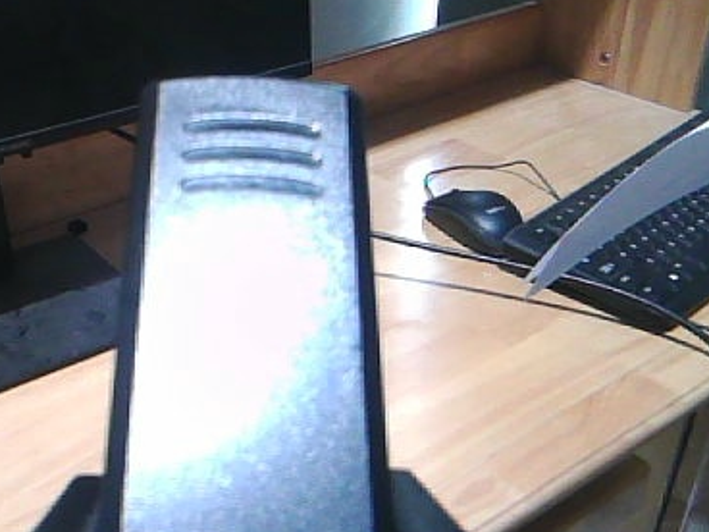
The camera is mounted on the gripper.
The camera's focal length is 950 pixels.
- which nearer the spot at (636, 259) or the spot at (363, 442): spot at (363, 442)
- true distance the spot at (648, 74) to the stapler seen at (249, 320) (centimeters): 120.8
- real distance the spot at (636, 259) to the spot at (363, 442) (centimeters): 76.0
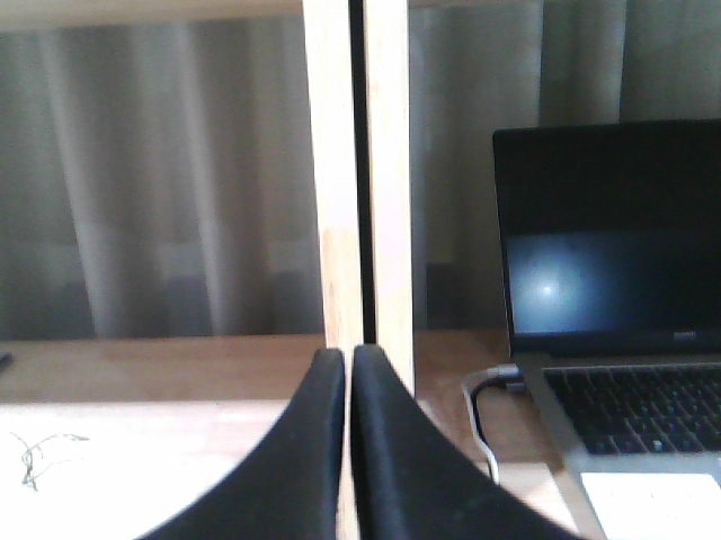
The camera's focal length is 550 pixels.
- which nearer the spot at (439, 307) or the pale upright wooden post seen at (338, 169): pale upright wooden post seen at (338, 169)
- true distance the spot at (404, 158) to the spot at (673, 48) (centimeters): 48.6
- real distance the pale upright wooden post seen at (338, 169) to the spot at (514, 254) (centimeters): 32.6
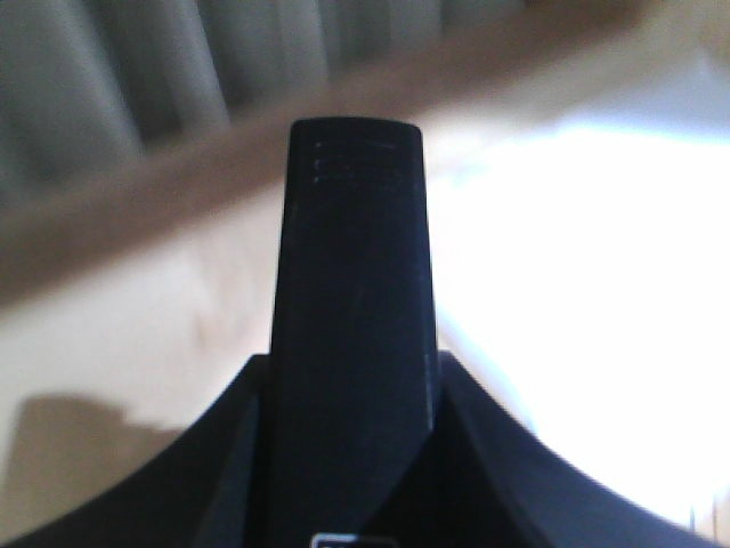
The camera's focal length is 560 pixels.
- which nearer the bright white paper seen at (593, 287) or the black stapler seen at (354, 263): black stapler
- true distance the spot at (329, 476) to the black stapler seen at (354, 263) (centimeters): 3.7
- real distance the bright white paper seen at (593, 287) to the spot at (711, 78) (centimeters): 22.7
